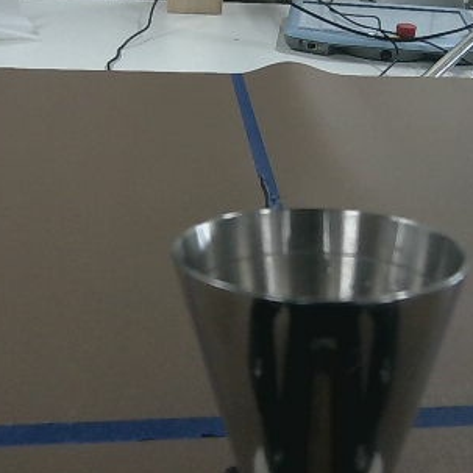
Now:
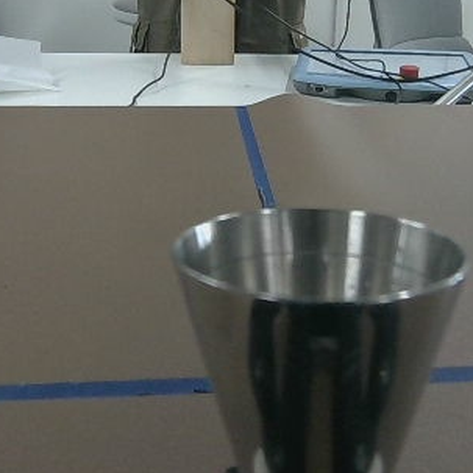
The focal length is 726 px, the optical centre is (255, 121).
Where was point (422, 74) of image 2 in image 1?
[419, 33]
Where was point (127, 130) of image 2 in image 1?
[117, 100]
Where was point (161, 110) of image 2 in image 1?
[153, 76]
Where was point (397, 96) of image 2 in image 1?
[393, 55]
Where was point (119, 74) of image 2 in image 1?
[102, 22]
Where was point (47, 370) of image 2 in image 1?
[37, 406]
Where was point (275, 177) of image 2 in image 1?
[277, 162]
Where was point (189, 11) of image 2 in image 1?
out of view
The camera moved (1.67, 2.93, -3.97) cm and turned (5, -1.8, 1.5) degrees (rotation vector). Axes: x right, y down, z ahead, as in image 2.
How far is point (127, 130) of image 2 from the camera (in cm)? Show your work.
Match in image 1: (117, 100)
Lens distortion: small
With the camera's turn undone = (117, 100) rotated by (-5, 1.8, -1.5) degrees = (141, 167)
Disparity in y = 167 - 130 = 37 px
Pixels from centre = 167 - 121 = 46 px
Depth = (focal length · move down - pixels from centre · move ahead) / disparity = (726 · 2.93 - 46 · (-3.97)) / 37 = (2127.18 - (-182.62)) / 37 = 2309.8 / 37 = 62.4 cm
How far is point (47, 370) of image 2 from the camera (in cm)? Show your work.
Match in image 1: (37, 406)
Lens distortion: small
With the camera's turn undone = (37, 406) rotated by (-5, 1.8, -1.5) degrees = (62, 485)
Disparity in y = 485 - 370 = 115 px
Pixels from centre = 485 - 121 = 364 px
Depth = (focal length · move down - pixels from centre · move ahead) / disparity = (726 · 2.93 - 364 · (-3.97)) / 115 = (2127.18 - (-1445.08)) / 115 = 3572.26 / 115 = 31.1 cm
